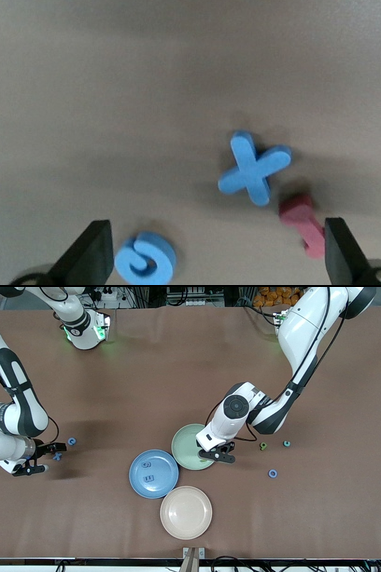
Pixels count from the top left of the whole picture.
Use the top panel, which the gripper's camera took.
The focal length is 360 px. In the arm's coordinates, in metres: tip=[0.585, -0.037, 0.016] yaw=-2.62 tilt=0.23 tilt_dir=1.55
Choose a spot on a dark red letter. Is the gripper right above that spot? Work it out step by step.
Dark red letter: at (306, 222)
Going straight down, the gripper lands at: (226, 197)
Gap right in the image: about 0.040 m
Gap up in the image: about -0.007 m
Image right, in the arm's axes = (cos(yaw), sin(yaw)) = (cos(-2.62), sin(-2.62)) = (-0.867, -0.498)
Image up, in the arm's axes = (-sin(yaw), cos(yaw)) = (0.498, -0.867)
Move = gap right * image right + gap up * image up = 0.040 * (-0.867, -0.498) + (-0.007) * (0.498, -0.867) = (-0.038, -0.014) m
New position = tip + move = (0.585, -0.037) + (-0.038, -0.014) = (0.547, -0.051) m
Distance to move = sqrt((-0.038)^2 + (-0.014)^2) = 0.040 m
Lined up (within 0.02 m)? 0.040 >= 0.02, so no
